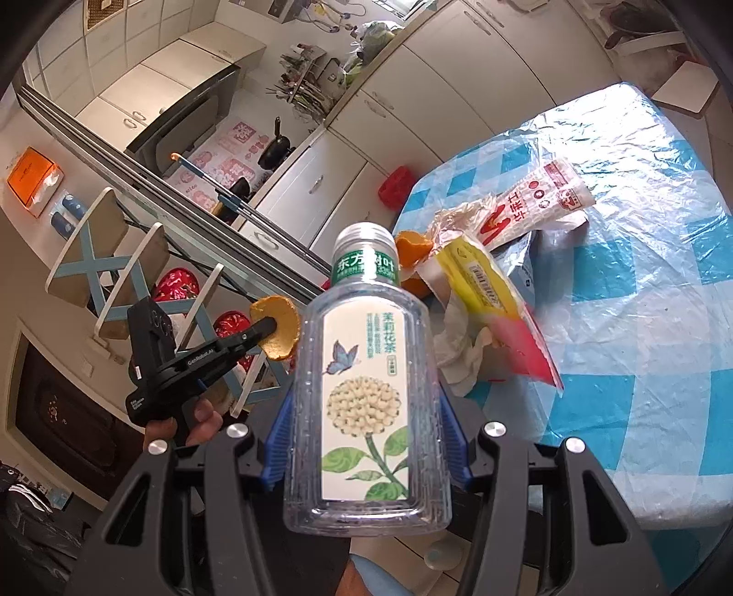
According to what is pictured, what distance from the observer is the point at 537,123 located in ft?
1.000

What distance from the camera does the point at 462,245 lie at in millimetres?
142

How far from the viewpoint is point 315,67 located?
55.90 inches

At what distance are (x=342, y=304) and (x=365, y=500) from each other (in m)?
0.075

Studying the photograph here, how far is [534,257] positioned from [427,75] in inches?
48.78

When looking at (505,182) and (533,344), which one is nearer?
(533,344)

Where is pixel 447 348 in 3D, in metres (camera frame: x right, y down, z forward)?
(0.070, 0.035, 0.234)

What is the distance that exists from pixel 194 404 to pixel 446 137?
150.5 centimetres

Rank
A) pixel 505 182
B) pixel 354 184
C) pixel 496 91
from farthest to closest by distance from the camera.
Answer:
pixel 354 184, pixel 496 91, pixel 505 182

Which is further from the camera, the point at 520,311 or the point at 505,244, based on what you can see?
the point at 505,244

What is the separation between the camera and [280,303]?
28.8cm

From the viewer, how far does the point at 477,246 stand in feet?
0.412

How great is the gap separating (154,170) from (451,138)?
177.4 cm

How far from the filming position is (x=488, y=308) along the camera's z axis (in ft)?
0.546

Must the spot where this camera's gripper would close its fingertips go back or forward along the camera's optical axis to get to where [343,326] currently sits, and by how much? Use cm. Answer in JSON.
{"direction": "back", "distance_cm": 2.0}

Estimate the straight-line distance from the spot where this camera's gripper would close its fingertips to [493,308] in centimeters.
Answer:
8.8

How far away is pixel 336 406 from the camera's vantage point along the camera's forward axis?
92mm

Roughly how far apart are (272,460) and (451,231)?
26.9 cm

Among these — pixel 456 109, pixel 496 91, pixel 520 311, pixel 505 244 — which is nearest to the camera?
pixel 520 311

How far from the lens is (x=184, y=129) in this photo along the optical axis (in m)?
1.220

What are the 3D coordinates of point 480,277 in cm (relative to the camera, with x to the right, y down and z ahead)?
(6.3, -1.7, 14.5)

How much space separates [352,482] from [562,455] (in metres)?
0.067

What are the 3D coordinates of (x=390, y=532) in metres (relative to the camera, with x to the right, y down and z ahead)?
(0.008, 0.073, 0.070)

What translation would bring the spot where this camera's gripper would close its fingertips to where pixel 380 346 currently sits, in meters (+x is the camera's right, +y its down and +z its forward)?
(0.004, -0.022, -0.026)

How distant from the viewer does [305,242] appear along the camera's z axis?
135.3 cm

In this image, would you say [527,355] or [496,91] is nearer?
[527,355]

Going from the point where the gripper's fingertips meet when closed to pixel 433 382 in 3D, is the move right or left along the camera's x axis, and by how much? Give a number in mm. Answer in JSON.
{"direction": "right", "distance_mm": 24}
